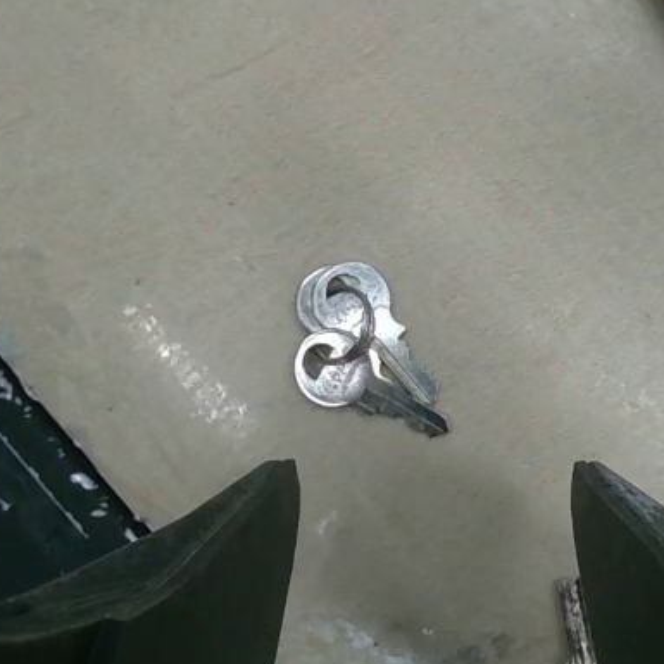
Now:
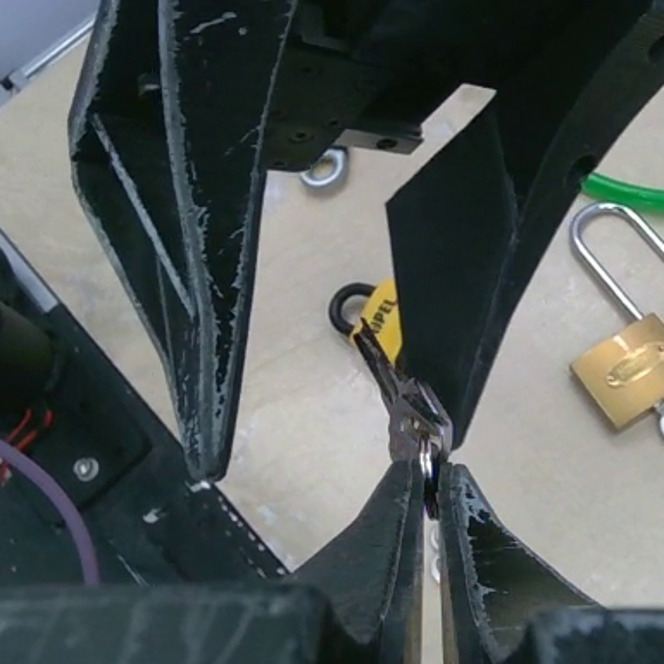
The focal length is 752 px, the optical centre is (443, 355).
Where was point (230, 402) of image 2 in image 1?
moved
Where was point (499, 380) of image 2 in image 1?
out of view
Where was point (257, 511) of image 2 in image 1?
out of view
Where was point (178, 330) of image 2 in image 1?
moved
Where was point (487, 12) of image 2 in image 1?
moved
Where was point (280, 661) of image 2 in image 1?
on the gripper
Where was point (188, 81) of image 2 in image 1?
moved
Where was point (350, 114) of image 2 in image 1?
moved
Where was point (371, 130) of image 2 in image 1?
moved
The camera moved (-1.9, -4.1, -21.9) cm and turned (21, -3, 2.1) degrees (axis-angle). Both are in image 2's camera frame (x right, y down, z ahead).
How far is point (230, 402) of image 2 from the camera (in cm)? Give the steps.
Match in image 1: it moved, so can't triangulate
Depth ≈ 15.1 cm
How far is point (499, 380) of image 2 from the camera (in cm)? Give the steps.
Match in image 1: out of view, so can't triangulate
Depth ≈ 42.6 cm
